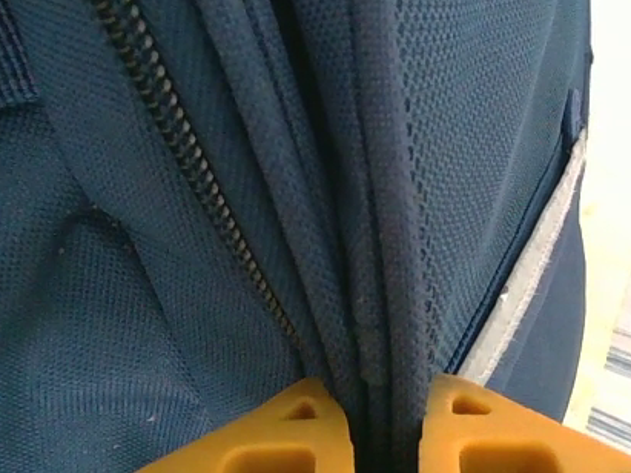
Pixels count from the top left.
<question>From point (x=95, y=360), how far is point (x=426, y=393)?
Options: 2.1 inches | 4.6 inches | 6.7 inches | 3.1 inches</question>
<answer>3.1 inches</answer>
<question>Guess how far point (x=619, y=160) is from the lens.
Options: 20.2 inches | 129.3 inches | 37.5 inches | 69.6 inches</question>
<answer>20.2 inches</answer>
<question>Measure how far point (x=611, y=429) and point (x=204, y=62) are from each other.
Options: 8.7 inches | 12.9 inches | 19.0 inches | 27.9 inches</question>
<answer>27.9 inches</answer>
<question>How far would I have to move to get from point (x=619, y=160) to point (x=593, y=294) in a straight line?
Options: 12.8 inches | 5.0 inches | 8.0 inches</question>
<answer>5.0 inches</answer>
<question>What's the distance from my viewpoint to point (x=95, y=360)?
Options: 5.1 inches | 1.4 inches | 2.7 inches</question>
<answer>5.1 inches</answer>
